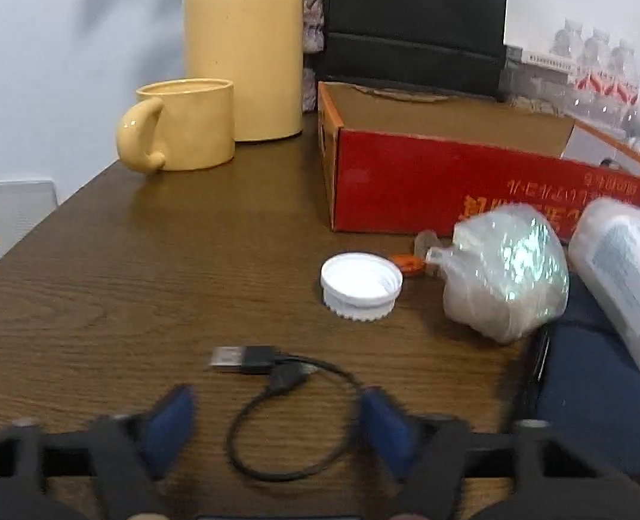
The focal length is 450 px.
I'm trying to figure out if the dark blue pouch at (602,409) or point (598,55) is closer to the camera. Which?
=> dark blue pouch at (602,409)
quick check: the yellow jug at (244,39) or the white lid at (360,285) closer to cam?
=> white lid
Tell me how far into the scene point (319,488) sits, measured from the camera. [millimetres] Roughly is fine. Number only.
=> 137
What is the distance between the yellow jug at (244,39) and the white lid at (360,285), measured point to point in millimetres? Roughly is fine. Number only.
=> 338
